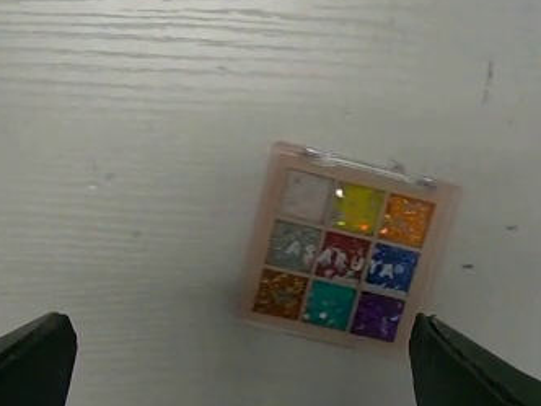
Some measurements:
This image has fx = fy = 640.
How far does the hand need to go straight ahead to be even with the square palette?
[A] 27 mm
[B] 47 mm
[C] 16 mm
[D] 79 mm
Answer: [D] 79 mm
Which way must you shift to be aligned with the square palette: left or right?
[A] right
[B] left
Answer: [A] right
